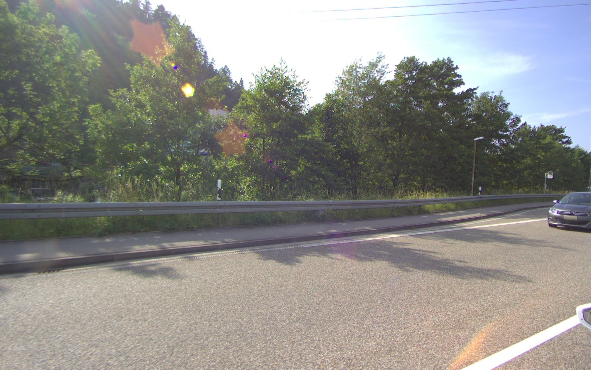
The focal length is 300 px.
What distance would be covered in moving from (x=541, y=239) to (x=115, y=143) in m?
14.1

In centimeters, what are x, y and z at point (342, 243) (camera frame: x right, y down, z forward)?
(113, 136, 765)

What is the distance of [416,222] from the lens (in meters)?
11.3

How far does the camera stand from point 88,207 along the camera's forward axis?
6859mm

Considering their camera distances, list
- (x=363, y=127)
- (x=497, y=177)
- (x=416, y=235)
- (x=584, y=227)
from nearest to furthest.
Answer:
(x=416, y=235), (x=584, y=227), (x=363, y=127), (x=497, y=177)

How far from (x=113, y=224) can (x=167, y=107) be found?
5.75 metres

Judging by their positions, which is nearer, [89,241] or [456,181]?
[89,241]

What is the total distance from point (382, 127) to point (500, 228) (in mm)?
14286

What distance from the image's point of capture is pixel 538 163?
120 feet

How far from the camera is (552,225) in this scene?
12.2 metres

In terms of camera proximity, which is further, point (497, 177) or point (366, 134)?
point (497, 177)

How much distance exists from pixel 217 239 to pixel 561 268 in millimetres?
7016

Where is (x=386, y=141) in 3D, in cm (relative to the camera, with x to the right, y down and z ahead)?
(750, -372, 2567)

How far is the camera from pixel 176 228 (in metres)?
7.75

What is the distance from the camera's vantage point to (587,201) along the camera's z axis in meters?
12.6

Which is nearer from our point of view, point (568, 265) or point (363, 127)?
point (568, 265)

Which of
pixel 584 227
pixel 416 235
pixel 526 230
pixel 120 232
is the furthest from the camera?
pixel 584 227

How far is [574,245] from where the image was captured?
8.10 meters

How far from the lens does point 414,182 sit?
2640 cm

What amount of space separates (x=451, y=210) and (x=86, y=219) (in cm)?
1573

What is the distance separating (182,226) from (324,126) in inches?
678

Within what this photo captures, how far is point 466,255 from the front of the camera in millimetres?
6655

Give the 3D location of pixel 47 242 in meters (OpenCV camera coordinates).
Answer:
(-4.98, 1.05, 6.02)
